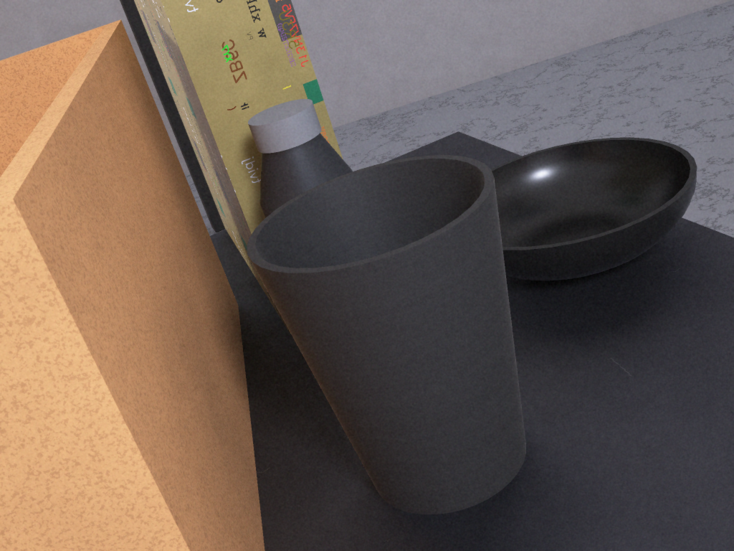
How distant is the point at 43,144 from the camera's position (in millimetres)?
225

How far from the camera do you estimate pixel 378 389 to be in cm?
28.8

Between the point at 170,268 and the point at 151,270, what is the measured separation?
3.9 centimetres

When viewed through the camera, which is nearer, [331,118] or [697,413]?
[697,413]

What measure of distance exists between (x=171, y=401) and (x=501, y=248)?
116 millimetres

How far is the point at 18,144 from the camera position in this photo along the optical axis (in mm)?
463

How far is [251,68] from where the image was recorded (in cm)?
42.2

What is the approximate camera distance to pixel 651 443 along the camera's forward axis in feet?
1.042

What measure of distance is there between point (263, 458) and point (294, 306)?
0.399 feet

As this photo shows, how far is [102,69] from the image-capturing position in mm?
346

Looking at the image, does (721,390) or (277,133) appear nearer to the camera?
(721,390)

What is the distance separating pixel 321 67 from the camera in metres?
3.878

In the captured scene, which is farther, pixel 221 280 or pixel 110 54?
pixel 221 280

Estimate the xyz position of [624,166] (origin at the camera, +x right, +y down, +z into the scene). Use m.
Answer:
(0.139, -0.059, 0.485)

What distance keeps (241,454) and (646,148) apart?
0.878 feet

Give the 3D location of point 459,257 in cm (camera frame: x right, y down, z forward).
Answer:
(2.8, -0.5, 27.1)

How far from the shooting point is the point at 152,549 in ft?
0.727
